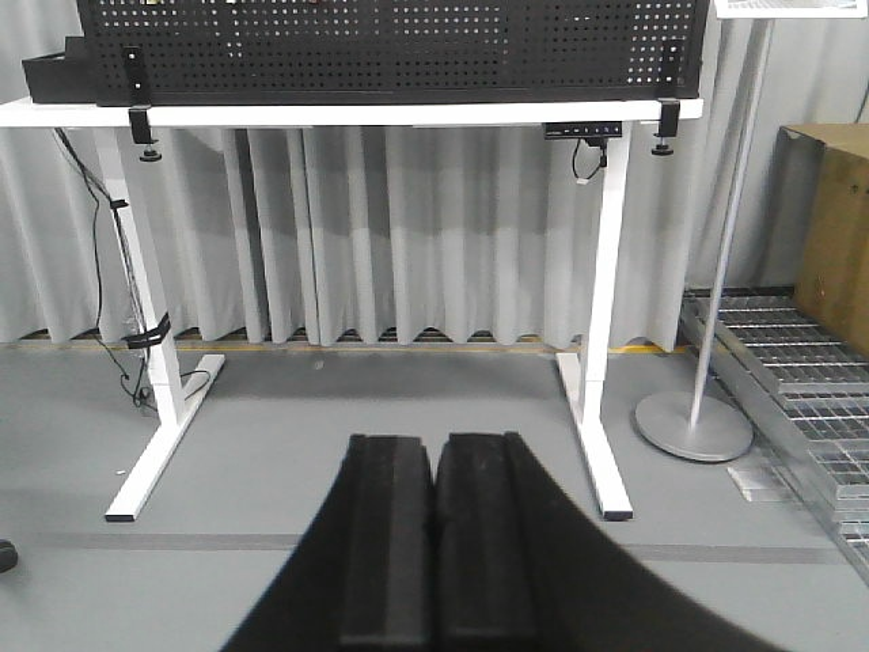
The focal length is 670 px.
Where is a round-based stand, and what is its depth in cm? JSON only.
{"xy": [693, 425], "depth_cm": 166.4}
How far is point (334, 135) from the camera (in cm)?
179.6
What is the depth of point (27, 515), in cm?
146.2
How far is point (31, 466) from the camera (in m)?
1.615
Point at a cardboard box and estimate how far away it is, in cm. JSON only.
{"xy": [831, 231], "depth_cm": 170.5}
